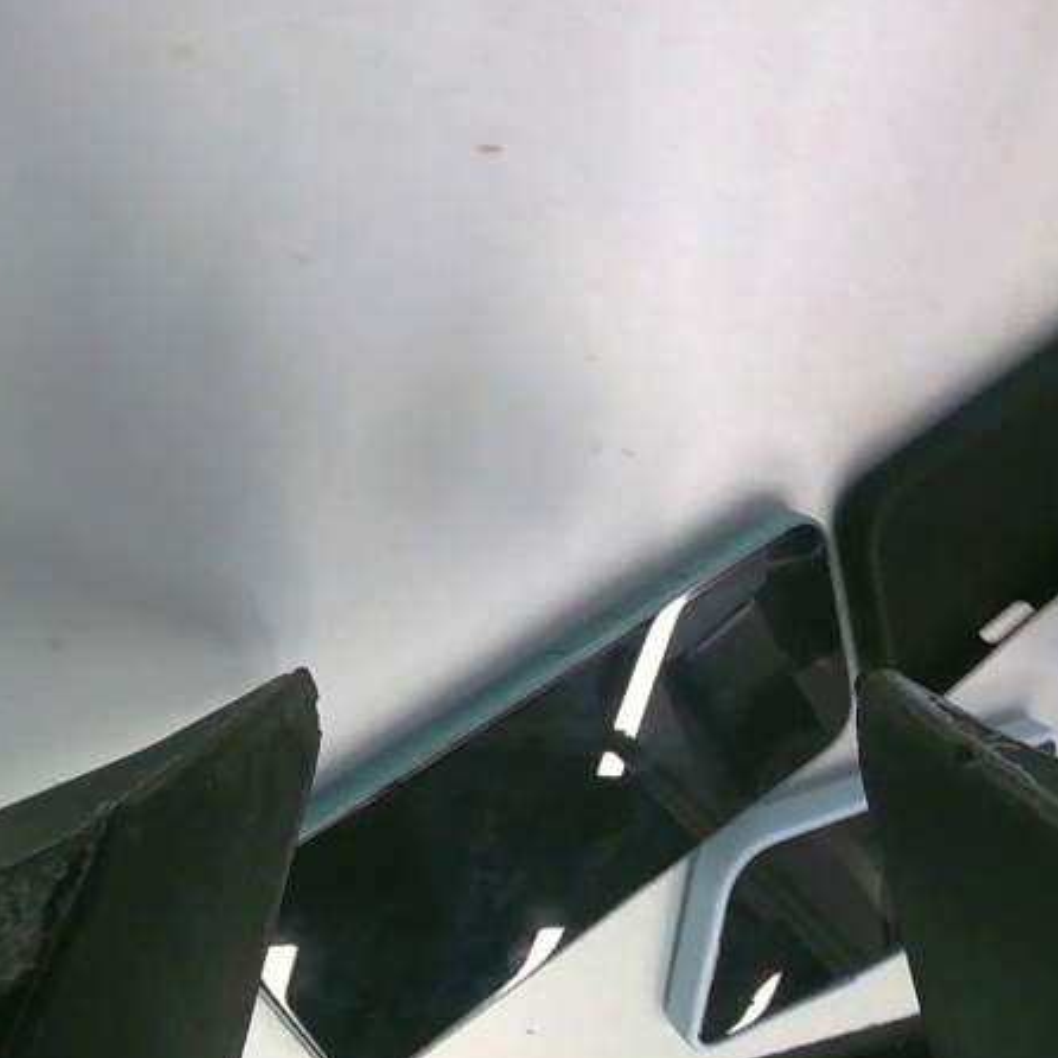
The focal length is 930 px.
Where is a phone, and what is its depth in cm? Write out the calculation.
Location: (444, 881)
Endpoints: (268, 997), (833, 600)
Apparent span = sqrt((833 - 268)^2 + (997 - 600)^2) = 691 px
Physical span ≈ 14.5 cm
Distance from the camera = focal length * physical span / apparent span = 930 * 14.5 / 691 = 19.5 cm
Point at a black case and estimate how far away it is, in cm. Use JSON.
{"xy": [980, 520], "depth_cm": 25.0}
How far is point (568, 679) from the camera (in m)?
0.183
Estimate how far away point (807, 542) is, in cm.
20.6
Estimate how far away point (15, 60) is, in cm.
11.0
